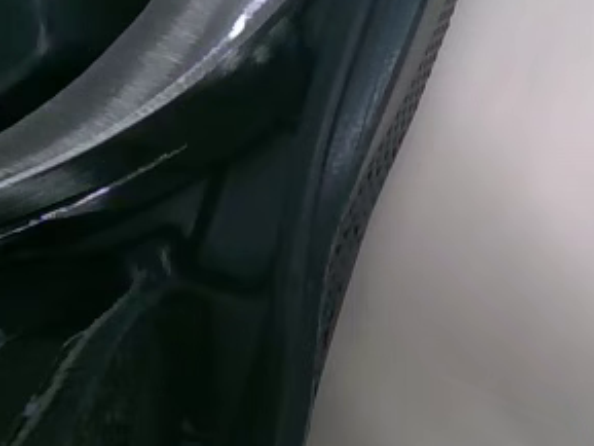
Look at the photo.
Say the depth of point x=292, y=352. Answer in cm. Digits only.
8.5
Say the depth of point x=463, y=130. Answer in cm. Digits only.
10.2
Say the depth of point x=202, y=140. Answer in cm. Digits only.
8.7
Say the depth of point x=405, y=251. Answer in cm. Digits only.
10.2
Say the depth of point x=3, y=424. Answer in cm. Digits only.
6.6
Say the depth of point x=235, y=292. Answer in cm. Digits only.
8.8
